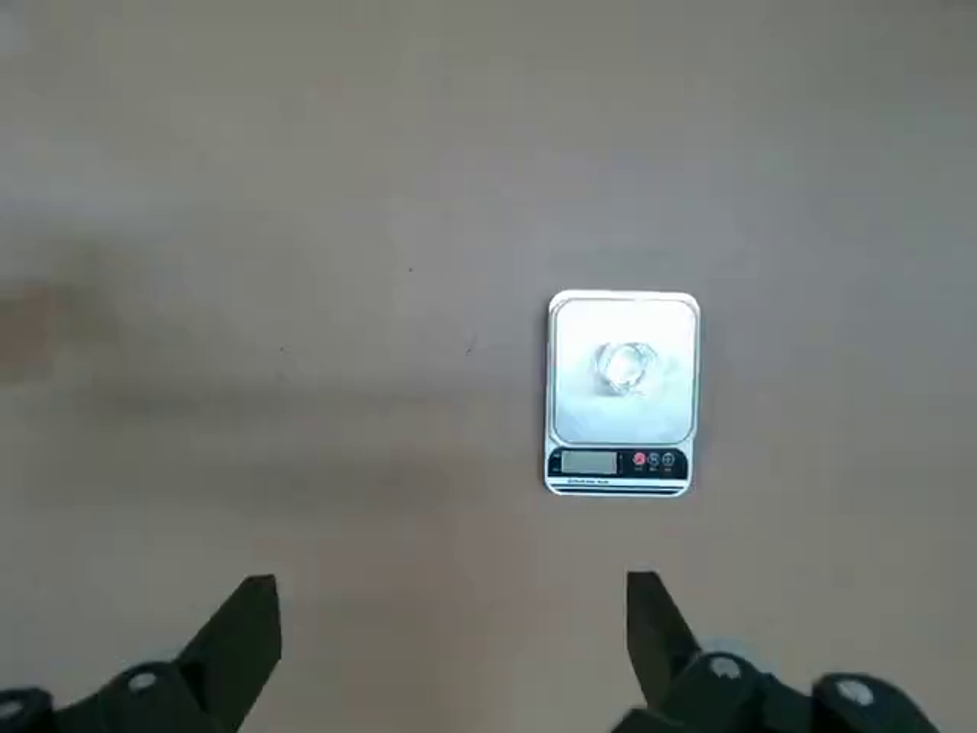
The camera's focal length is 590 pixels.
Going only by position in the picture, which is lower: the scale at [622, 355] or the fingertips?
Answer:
the fingertips
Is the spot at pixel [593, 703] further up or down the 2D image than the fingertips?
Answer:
down
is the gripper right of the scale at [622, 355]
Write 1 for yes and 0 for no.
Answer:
0
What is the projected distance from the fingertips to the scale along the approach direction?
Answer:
41.2 cm
